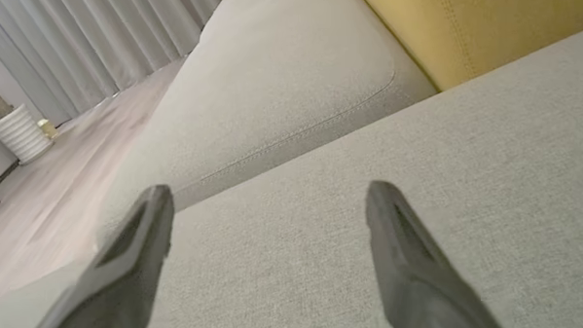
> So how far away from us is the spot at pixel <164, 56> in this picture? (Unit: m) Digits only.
3.951
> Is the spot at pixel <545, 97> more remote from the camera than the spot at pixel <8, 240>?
no
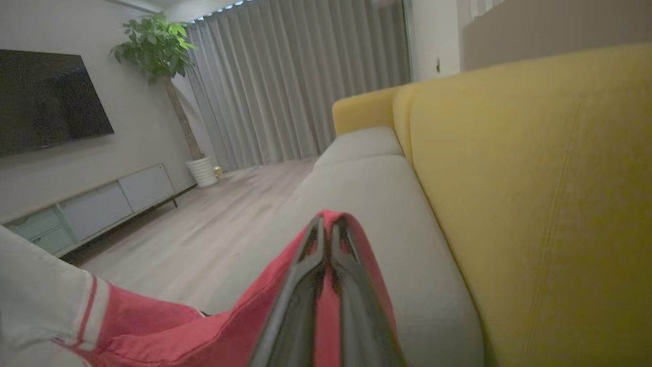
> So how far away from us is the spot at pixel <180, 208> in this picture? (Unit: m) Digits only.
2.639
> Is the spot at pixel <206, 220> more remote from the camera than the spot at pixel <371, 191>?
yes
